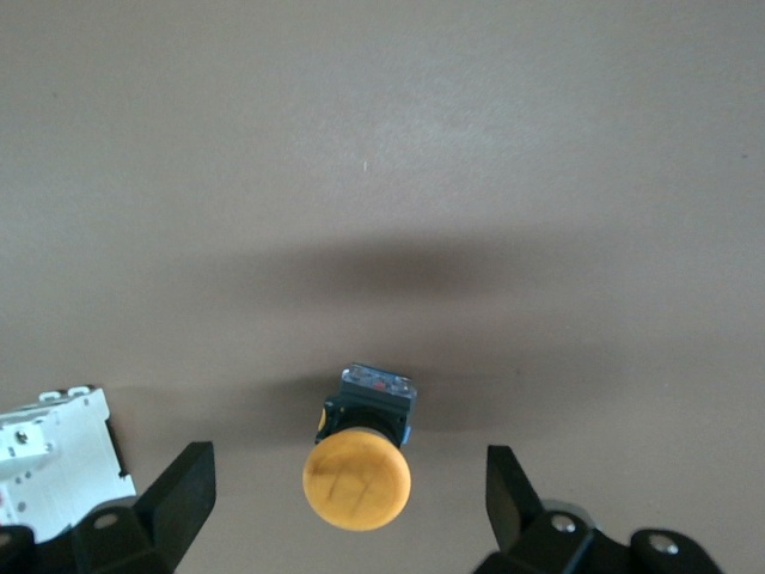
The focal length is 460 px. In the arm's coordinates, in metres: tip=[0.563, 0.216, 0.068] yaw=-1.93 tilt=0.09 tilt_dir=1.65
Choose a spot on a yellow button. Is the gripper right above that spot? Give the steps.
Yellow button: at (356, 478)
Spot straight below the gripper: (355, 457)
Offset right in the picture ≈ 0.001 m
Offset up in the picture ≈ -0.007 m
Picture right, in the arm's axes = (cos(yaw), sin(yaw)) = (cos(-1.93), sin(-1.93)) = (-0.352, -0.936)
Picture up, in the arm's axes = (-sin(yaw), cos(yaw)) = (0.936, -0.352)
Move = offset right * picture right + offset up * picture up = 0.001 * (-0.352, -0.936) + (-0.007) * (0.936, -0.352) = (-0.007, 0.002) m
Goal = tip + move = (0.563, 0.216) + (-0.007, 0.002) = (0.556, 0.218) m
Length of the move = sqrt((-0.007)^2 + 0.002^2) = 0.007 m
Lined up (within 0.02 m)? 0.007 < 0.02, so yes
